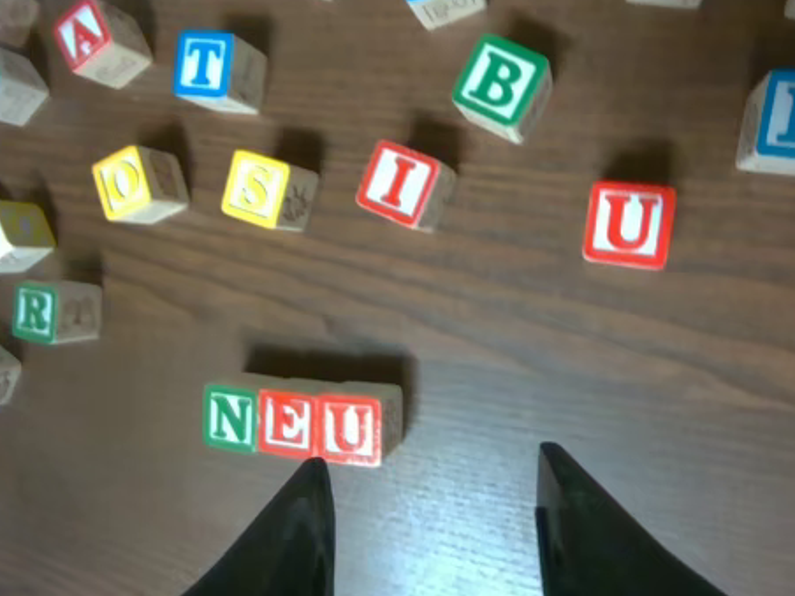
Tell me the width of the red-edged cube at 628,206 in the real world. Tell me briefly.
Answer: Around 0.030 m, I'd say.
I'm curious how wide the yellow cube at 273,187 is. Tell me briefly.
Answer: 0.039 m
depth from camera for the red-edged cube at 628,206
Tell me briefly.
Answer: About 0.213 m from the camera.
Distance between the red-edged cube at 628,206 and the yellow cube at 273,187 please
Tell me briefly.
Answer: Roughly 0.151 m in a straight line.
